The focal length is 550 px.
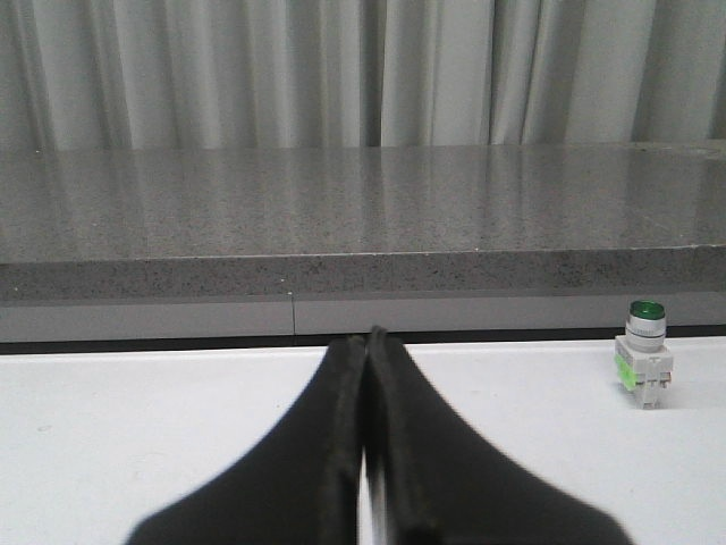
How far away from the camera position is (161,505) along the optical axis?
0.358 metres

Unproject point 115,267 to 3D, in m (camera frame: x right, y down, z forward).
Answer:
(-0.229, 0.019, 0.515)

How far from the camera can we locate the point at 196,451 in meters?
0.407

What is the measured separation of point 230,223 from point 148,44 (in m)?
0.619

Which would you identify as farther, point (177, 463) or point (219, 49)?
point (219, 49)

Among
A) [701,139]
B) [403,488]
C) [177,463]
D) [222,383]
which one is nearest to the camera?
[403,488]

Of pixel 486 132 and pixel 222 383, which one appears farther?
pixel 486 132

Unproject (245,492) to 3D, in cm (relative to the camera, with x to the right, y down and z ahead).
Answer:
(-1.4, 2.8, 6.5)

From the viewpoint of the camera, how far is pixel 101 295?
20.70 inches

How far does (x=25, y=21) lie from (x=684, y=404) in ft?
3.946

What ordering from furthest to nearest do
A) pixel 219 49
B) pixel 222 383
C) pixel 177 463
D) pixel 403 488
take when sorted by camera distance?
1. pixel 219 49
2. pixel 222 383
3. pixel 177 463
4. pixel 403 488

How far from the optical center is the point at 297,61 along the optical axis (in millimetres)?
1062

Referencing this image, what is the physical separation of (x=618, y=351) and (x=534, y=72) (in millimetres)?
745

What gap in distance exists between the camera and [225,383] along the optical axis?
49.0cm

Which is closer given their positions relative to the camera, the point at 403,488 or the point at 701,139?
the point at 403,488

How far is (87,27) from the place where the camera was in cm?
106.8

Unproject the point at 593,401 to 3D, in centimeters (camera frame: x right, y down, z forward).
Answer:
(18.7, 12.5, 45.6)

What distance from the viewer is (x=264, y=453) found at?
7.5 centimetres

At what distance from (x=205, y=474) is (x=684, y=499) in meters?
0.314

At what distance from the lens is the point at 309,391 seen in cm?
9.7

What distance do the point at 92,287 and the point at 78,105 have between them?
0.724m

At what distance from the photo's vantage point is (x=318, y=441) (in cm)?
7.9

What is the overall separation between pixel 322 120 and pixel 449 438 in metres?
1.093
